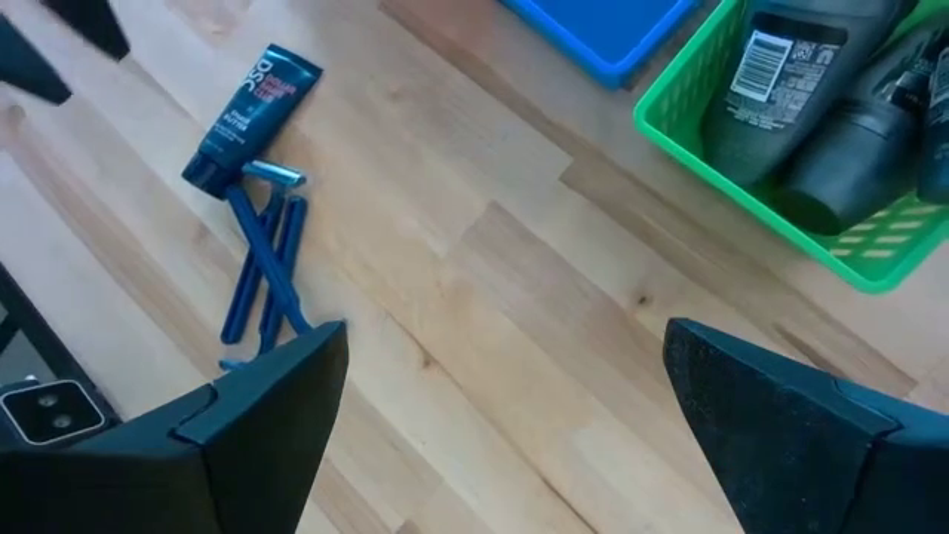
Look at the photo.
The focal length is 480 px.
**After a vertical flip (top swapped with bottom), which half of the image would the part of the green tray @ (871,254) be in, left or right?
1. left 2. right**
2. right

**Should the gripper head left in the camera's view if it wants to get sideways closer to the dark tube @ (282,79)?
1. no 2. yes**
2. yes

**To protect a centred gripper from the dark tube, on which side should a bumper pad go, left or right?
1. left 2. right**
1. left

